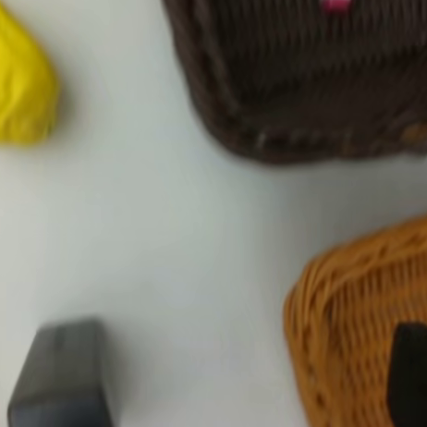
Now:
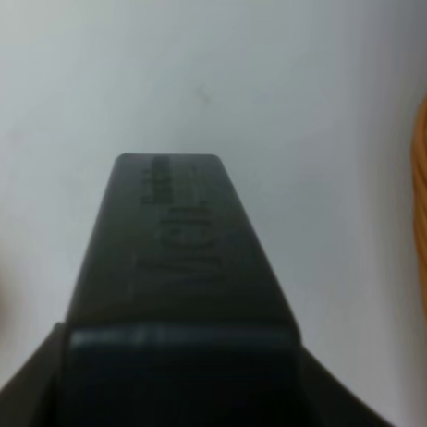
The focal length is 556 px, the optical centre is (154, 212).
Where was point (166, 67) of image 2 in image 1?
[119, 265]
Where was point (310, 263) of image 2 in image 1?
[239, 417]
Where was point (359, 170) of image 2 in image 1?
[270, 339]
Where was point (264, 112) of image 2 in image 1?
[194, 296]
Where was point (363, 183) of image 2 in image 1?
[274, 350]
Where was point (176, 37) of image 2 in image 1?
[126, 245]
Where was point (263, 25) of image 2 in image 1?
[189, 236]
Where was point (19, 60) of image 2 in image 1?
[11, 263]
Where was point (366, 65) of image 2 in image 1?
[265, 262]
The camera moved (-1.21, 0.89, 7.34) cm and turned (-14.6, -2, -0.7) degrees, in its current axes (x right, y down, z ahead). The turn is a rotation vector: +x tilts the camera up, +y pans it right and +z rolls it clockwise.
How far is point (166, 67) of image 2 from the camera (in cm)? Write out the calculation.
In image 1: (119, 265)
Lens distortion: small
Without the rotation = (119, 265) rotated by (14.6, 2, 0.7) degrees = (139, 122)
Parallax in y = 122 - 67 = 55 px
Pixels from centre = 122 - 212 = -90 px
Depth = (focal length * move down - pixels from centre * move ahead) / parallax = (556 * 0.89 - (-90) * 7.34) / 55 = (494.84 - (-660.6)) / 55 = 1155.44 / 55 = 21.0 cm
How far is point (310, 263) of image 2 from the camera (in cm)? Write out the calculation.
In image 1: (239, 417)
Lens distortion: small
Without the rotation = (239, 417) rotated by (14.6, 2, 0.7) degrees = (252, 269)
Parallax in x = 252 - 310 = -58 px
Pixels from centre = 252 - 154 = 98 px
Depth = (focal length * move right - pixels from centre * move ahead) / parallax = (556 * (-1.21) - 98 * 7.34) / (-58) = (-672.76 - 719.32) / (-58) = -1392.08 / (-58) = 24.0 cm
